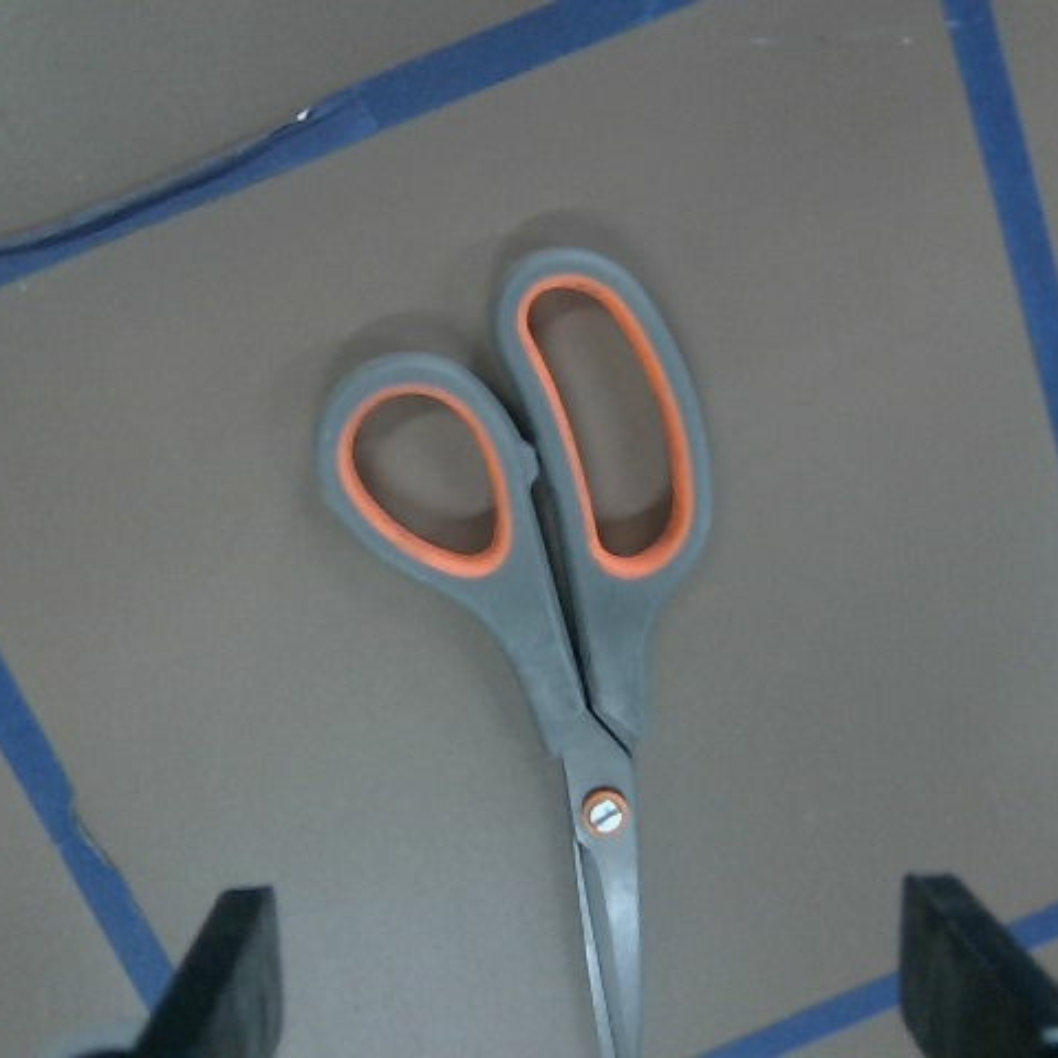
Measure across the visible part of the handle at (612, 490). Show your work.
Actual size ≈ 3.4 cm
Endpoints: (556, 505), (707, 466)
Apparent size = √((707 − 556)² + (505 − 466)²) = 156 px
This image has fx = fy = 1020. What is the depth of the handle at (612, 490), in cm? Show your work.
Depth = focal length × actual size / apparent size = 1020 × 3.4 / 156 = 22.2 cm
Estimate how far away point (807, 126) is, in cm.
20.7
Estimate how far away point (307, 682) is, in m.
0.223
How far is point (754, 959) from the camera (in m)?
0.250
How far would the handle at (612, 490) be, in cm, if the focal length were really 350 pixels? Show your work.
Depth = focal length × actual size / apparent size = 350 × 3.4 / 156 = 7.6 cm
